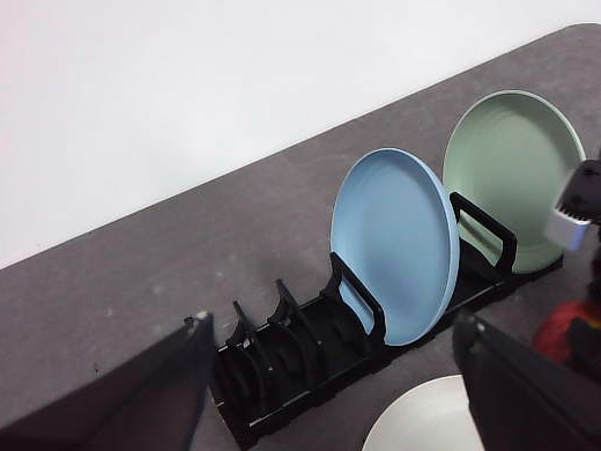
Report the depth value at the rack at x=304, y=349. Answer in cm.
Maybe 55.8 centimetres.
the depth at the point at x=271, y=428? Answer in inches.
Close to 20.5 inches.
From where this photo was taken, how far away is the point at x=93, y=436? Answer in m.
Its depth is about 0.081 metres.
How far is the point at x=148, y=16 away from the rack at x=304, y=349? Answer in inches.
About 19.5 inches, straight-line.
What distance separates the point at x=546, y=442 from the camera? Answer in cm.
Estimated at 8.6 centimetres.
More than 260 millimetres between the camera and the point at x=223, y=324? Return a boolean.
True
